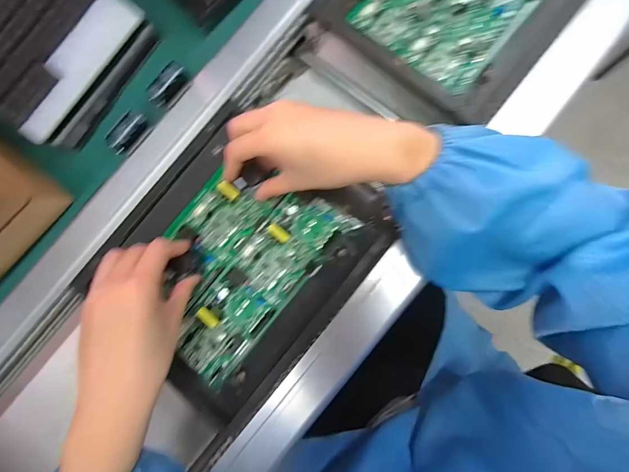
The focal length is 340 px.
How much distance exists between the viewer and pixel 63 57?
0.950 ft

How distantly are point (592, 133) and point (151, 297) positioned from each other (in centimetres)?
142.4

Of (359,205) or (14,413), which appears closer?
(359,205)

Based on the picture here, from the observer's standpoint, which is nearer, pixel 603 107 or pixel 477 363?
pixel 477 363

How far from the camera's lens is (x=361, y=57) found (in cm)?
38.8

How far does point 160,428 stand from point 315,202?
371 millimetres

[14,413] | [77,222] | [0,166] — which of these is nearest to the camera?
[0,166]

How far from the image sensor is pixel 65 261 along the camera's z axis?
1.137 ft

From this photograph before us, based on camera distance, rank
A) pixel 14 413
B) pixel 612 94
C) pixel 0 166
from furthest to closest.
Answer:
pixel 612 94 → pixel 14 413 → pixel 0 166

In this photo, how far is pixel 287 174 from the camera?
286 mm

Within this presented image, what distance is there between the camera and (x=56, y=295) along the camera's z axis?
34.3 cm

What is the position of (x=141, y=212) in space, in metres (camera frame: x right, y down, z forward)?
(-0.191, -0.027, 0.356)

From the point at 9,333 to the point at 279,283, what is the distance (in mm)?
292

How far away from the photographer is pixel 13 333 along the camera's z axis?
33.9 cm

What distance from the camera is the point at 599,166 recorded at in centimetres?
118.8

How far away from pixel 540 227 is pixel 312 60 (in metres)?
0.340

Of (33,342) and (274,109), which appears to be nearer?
(274,109)

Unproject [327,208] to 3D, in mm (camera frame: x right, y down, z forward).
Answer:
(12, -30, 360)

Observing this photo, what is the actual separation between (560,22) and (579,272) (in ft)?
0.917

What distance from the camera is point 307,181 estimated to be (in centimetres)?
27.8

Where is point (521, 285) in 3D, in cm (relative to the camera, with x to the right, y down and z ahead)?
(18.5, 4.4, 32.6)

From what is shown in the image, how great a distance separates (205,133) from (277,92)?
161 mm

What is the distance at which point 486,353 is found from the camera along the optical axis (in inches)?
21.52
